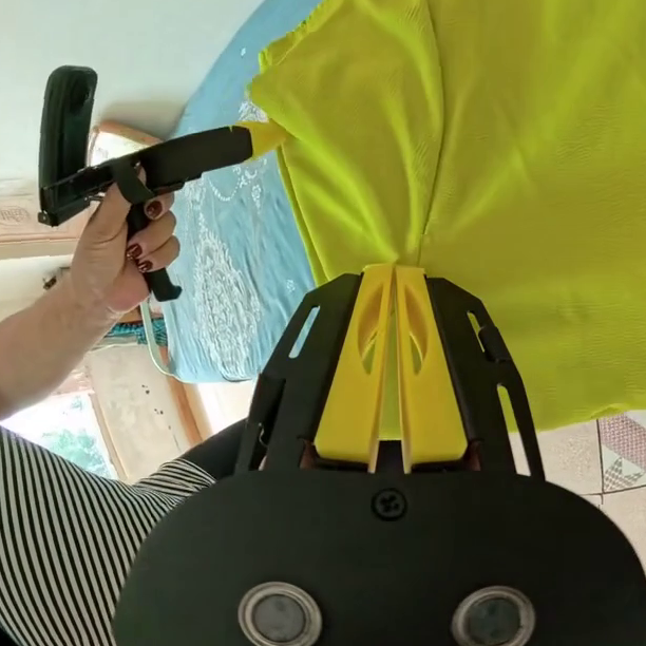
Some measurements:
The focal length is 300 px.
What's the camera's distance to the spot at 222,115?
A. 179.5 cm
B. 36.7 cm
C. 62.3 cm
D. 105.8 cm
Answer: C
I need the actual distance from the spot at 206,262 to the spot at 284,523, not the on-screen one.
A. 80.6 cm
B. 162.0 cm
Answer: A
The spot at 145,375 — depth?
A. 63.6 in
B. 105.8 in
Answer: B
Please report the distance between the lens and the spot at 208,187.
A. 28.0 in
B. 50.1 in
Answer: A
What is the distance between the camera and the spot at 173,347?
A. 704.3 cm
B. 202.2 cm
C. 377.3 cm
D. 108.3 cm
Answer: D
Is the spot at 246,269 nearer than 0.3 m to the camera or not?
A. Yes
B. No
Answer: B
